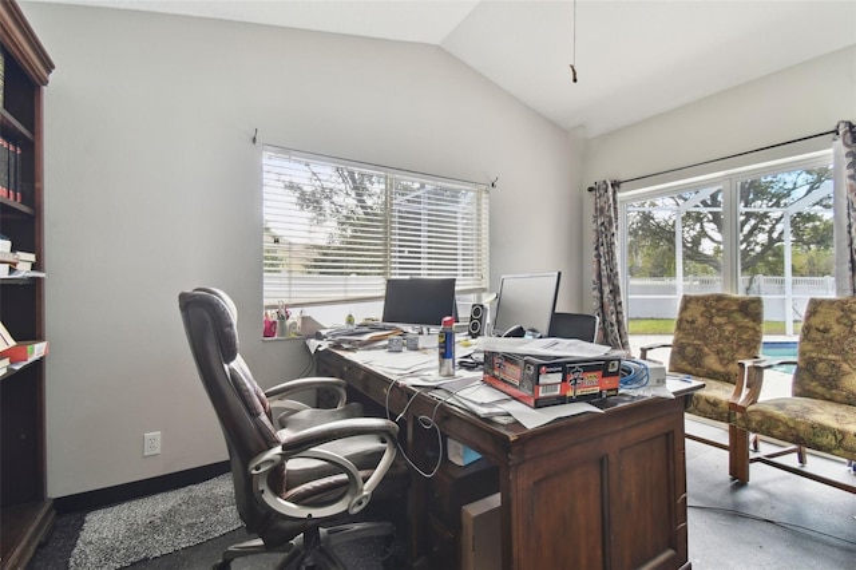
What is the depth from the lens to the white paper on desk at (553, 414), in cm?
101.0
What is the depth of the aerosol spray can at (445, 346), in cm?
137.5
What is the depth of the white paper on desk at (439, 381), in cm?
132.6
